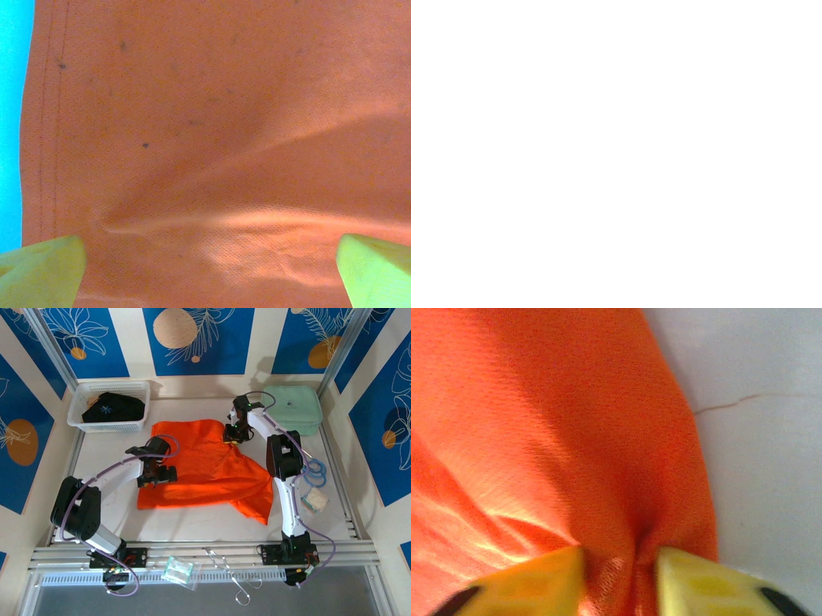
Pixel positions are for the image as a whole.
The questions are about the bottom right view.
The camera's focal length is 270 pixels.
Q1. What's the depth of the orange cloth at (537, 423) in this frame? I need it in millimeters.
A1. Roughly 82 mm.

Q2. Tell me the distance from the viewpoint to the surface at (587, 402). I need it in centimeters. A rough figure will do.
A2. Its depth is about 8 cm.

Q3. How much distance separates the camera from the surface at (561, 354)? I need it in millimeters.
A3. The depth is 78 mm.

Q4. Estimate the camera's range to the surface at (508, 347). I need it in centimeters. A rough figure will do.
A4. 8 cm.

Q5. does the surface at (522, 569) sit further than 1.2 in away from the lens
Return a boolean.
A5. true

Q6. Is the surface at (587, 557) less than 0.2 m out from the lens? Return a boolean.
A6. true

